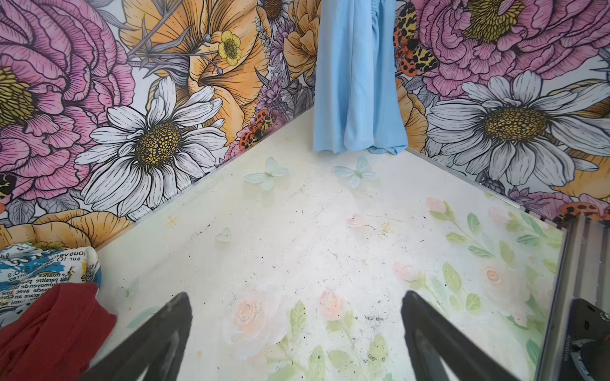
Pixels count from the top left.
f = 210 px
the red cloth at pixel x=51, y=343 lateral displacement from the gripper axis ... 0.32 m to the left
gripper advance to level with the red cloth ... 0.11 m
Image vertical correction to aim the gripper at the red cloth ... down
